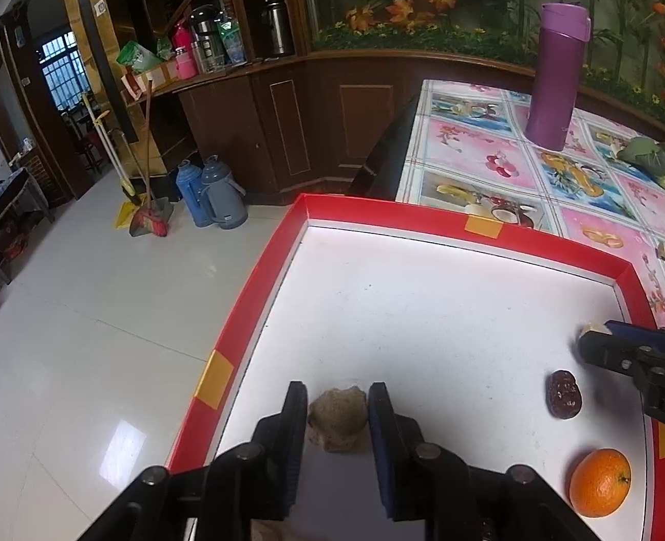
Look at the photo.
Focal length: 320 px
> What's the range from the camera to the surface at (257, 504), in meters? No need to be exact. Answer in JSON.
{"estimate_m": 0.06}
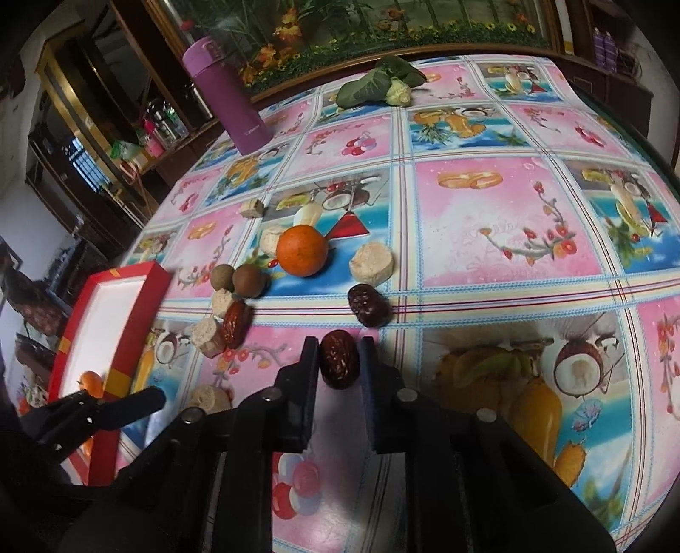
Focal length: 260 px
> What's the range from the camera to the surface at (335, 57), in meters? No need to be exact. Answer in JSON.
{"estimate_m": 0.90}
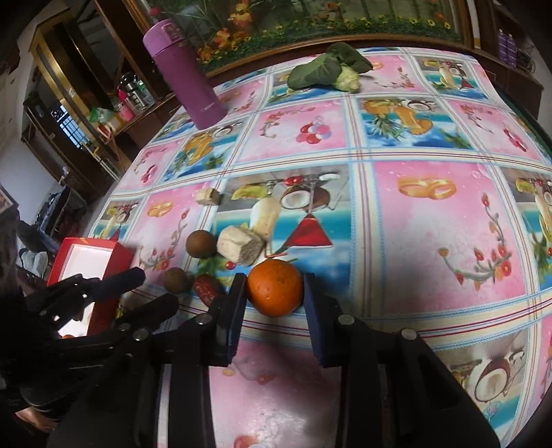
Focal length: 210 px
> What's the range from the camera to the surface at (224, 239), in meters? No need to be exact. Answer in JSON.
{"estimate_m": 0.15}
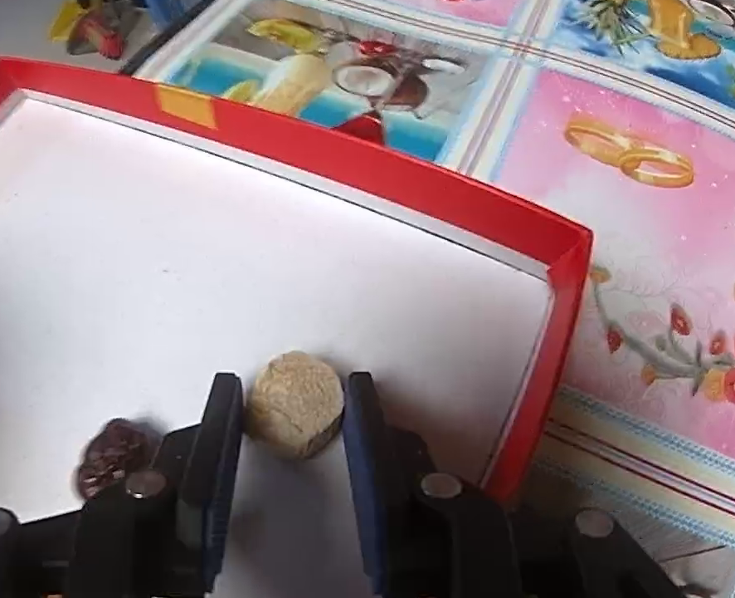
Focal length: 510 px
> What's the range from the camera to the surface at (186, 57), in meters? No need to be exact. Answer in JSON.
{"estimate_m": 0.21}
